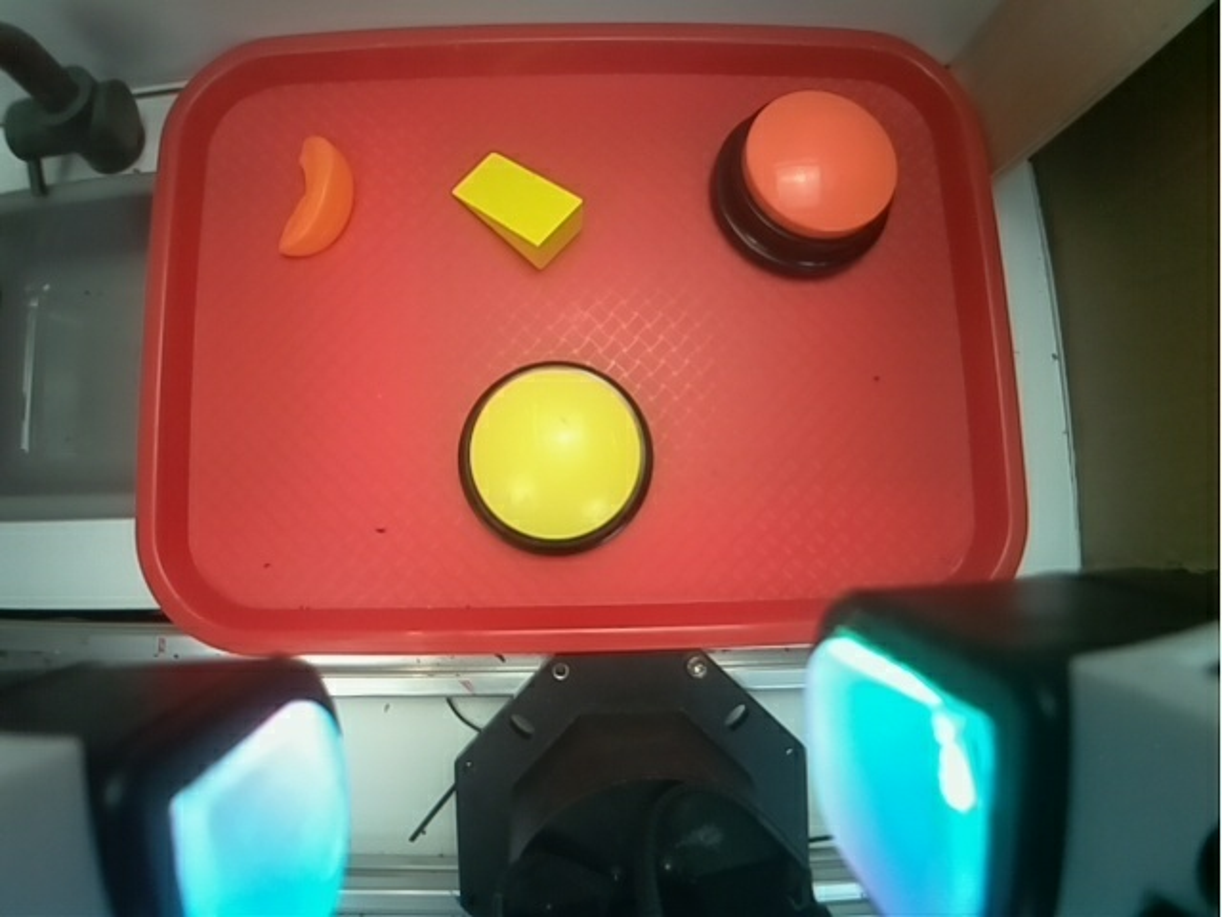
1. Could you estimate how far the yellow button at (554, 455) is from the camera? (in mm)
257mm
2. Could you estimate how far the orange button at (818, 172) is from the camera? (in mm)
267mm
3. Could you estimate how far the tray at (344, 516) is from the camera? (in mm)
290mm
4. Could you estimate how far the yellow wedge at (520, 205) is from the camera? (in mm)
281mm
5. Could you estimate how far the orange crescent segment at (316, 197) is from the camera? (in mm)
284mm
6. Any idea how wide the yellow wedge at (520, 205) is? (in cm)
3.3cm
